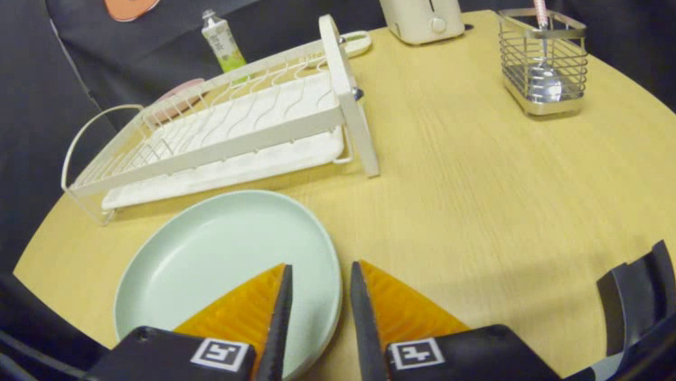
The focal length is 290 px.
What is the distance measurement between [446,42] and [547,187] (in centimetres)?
45.1

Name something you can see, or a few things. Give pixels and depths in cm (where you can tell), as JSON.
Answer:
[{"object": "white dish rack", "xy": [229, 131]}, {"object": "pale green plate", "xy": [219, 262], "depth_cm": 23.8}, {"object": "wire basket", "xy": [543, 63]}, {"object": "wooden table", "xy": [508, 199], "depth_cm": 21.9}, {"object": "small tube", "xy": [223, 44], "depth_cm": 53.4}, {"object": "spoon", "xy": [538, 0]}]

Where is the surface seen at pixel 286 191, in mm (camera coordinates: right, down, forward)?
(-54, 2, 301)

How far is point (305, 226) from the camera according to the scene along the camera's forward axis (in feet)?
0.756

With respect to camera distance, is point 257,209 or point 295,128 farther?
point 257,209

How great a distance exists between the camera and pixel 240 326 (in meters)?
0.091

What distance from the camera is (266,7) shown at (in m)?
0.686

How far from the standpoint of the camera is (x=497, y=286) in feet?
0.541

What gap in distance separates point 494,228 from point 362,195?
126 mm

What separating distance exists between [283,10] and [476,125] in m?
0.734

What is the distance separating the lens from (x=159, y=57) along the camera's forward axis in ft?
2.549

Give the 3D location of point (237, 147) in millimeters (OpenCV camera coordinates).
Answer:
(-86, -40, 237)

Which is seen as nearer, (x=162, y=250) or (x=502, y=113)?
(x=162, y=250)

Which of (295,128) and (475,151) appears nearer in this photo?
(295,128)

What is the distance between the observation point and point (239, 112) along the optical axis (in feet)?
1.527

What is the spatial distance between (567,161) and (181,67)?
1078 mm

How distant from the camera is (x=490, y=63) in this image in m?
0.392

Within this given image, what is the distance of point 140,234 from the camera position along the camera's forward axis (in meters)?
0.309
